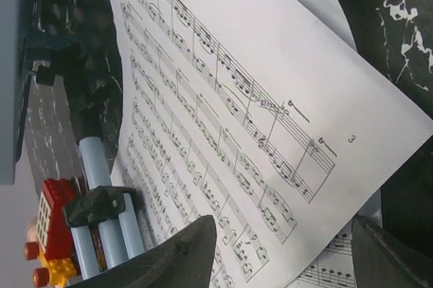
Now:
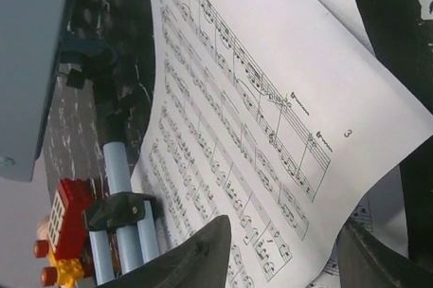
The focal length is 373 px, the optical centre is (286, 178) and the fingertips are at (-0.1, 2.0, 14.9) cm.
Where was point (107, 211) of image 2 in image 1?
[86, 206]
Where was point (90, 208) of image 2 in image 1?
[69, 205]
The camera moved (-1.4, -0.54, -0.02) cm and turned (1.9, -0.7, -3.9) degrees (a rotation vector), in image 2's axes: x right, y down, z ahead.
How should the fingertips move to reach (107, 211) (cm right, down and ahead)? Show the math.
Same point in image 1: (86, 206)
Lens distortion: small
Without the rotation = (86, 206) rotated by (-1.9, 0.7, 3.9) degrees = (89, 205)
Shift in x = 89 - 107 = -18 px
Pixels from centre = 89 - 286 = -197 px
Depth = (focal length · move right - pixels from centre · move ahead) / shift = (373 · (-1.4) - (-197) · (-0.02)) / (-18) = (-522.2 - 3.94) / (-18) = -526.14 / (-18) = 29.2 cm
Right of the camera ≈ -14.2 cm
Down from the camera ≈ 2.7 cm
Offset = (right, down, depth) - fingertips = (-14.2, 2.7, 29.2) - (-0.1, 2.0, 14.9) = (-14.1, 0.7, 14.3) cm
Between the fingers? no
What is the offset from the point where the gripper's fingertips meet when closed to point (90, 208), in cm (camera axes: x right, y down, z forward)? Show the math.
Same point in image 1: (69, 205)
Lens distortion: small
Without the rotation = (69, 205) rotated by (-1.9, 0.7, 3.9) degrees = (73, 203)
Shift in x = 73 - 90 = -17 px
Pixels from centre = 73 - 286 = -213 px
Depth = (focal length · move right - pixels from centre · move ahead) / shift = (373 · (-1.4) - (-213) · (-0.02)) / (-17) = (-522.2 - 4.26) / (-17) = -526.46 / (-17) = 31.0 cm
Right of the camera ≈ -16.5 cm
Down from the camera ≈ 2.6 cm
Offset = (right, down, depth) - fingertips = (-16.5, 2.6, 31.0) - (-0.1, 2.0, 14.9) = (-16.4, 0.6, 16.1) cm
Between the fingers? no
